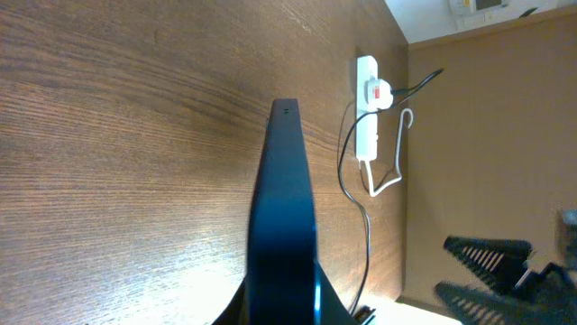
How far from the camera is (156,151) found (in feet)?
0.767

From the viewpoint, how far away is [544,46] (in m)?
0.750

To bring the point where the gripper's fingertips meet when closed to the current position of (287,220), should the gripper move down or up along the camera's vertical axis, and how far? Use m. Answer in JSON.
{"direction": "up", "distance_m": 0.020}

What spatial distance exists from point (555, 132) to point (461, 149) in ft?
0.688

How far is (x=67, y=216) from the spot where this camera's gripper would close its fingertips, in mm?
166

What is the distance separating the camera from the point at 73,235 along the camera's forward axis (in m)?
0.187

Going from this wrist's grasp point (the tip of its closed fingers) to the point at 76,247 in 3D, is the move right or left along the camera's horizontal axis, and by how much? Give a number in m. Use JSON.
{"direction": "left", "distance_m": 0.137}

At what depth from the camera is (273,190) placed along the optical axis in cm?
7.8

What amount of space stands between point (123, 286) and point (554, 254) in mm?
926

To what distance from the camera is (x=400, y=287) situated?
862mm

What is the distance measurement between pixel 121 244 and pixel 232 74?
18.7cm

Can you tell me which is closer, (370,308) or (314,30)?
(314,30)

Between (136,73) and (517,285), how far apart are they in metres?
0.417

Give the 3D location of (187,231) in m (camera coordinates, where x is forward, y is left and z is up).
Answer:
(0.259, 0.090, -0.061)

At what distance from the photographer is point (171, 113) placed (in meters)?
0.245

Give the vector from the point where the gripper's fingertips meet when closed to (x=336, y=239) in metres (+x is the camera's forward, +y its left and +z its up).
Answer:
(0.410, -0.083, -0.098)

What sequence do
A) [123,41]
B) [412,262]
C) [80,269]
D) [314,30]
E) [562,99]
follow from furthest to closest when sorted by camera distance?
1. [412,262]
2. [562,99]
3. [314,30]
4. [123,41]
5. [80,269]

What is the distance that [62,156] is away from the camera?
7.19 inches

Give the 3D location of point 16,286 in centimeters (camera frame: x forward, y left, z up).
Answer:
(16.5, 15.5, -7.0)

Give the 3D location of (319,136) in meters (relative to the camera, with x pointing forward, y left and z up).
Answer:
(0.457, -0.047, 0.041)

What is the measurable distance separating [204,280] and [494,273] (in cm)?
30.7

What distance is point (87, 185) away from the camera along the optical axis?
19.3cm

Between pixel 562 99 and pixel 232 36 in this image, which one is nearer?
pixel 232 36

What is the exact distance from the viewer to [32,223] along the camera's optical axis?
17.0cm

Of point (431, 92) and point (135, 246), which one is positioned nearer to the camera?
point (135, 246)

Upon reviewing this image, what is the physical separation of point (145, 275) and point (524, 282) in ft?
1.209

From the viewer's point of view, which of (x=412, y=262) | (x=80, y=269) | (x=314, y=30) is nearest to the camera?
(x=80, y=269)
